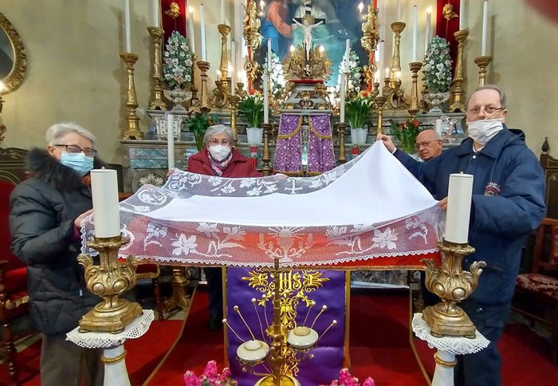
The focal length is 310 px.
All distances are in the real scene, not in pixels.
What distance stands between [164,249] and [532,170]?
149cm

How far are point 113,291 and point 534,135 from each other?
427 cm

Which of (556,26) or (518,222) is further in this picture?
(556,26)

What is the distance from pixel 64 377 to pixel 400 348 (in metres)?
2.25

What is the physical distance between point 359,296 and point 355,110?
213 centimetres

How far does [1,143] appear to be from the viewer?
3109 millimetres

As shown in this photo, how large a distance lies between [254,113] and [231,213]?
267 cm

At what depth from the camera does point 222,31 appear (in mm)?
4020

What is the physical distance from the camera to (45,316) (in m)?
1.48

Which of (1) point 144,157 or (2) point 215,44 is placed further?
(2) point 215,44

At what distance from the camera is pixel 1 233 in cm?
257

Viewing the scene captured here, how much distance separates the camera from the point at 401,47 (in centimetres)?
456

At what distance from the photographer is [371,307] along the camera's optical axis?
3.20 metres

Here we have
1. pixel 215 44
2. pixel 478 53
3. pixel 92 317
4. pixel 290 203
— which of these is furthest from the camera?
pixel 215 44

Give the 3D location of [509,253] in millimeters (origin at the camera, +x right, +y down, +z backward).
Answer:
(1015, 265, -1378)

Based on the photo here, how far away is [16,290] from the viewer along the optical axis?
234cm

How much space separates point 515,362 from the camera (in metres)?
2.38

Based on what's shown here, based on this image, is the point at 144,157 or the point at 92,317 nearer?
the point at 92,317

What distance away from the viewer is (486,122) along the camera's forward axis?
1.47 meters

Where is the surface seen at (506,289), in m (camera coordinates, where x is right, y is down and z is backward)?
(1.01, 0.43, -1.39)

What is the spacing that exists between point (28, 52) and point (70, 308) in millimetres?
3092

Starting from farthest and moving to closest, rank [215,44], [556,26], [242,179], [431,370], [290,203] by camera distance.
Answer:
[215,44] > [556,26] > [431,370] > [242,179] > [290,203]

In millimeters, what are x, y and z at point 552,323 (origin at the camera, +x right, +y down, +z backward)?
(2183, 1039, -2498)
